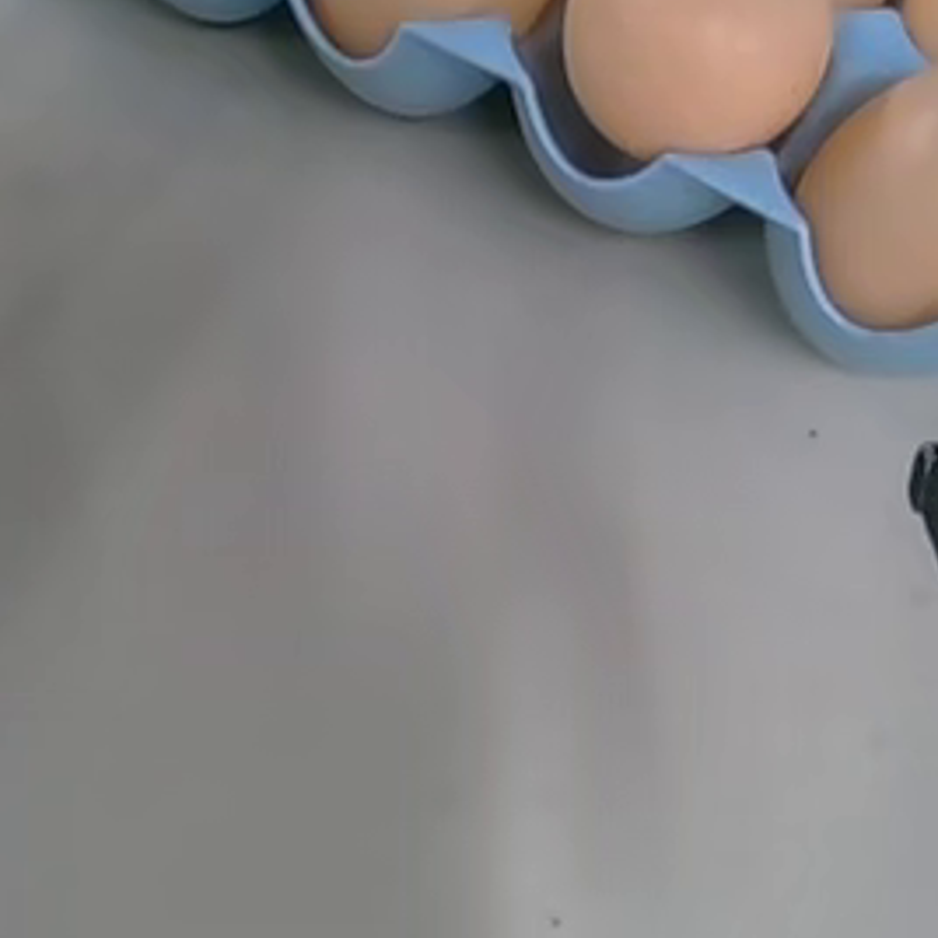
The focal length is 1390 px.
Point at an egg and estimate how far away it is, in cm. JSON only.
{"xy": [698, 19], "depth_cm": 21.1}
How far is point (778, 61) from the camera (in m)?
0.214
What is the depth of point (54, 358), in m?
0.217
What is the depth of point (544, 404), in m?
0.220
